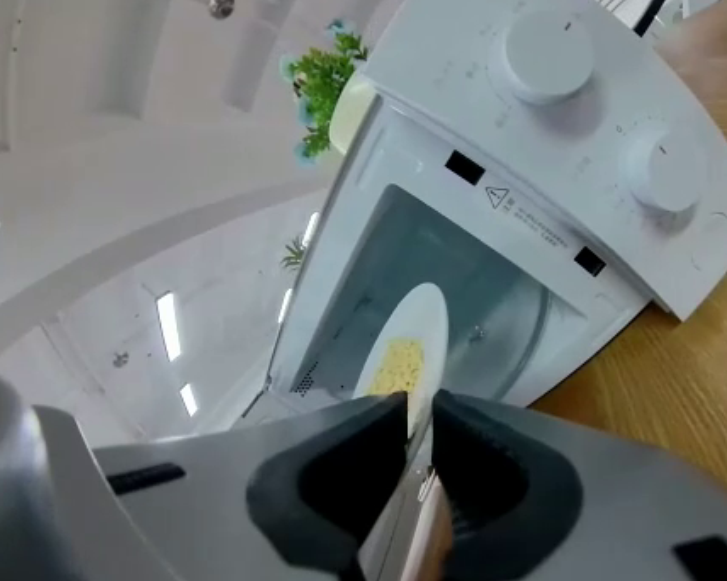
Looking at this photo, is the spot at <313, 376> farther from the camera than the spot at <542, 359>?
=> Yep
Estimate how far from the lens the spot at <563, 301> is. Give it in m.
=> Around 0.177 m.
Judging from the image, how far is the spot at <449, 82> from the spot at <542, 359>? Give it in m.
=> Around 0.217 m, point to point.
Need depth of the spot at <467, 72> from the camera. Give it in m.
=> Approximately 0.083 m.
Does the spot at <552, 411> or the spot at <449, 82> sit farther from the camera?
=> The spot at <552, 411>.
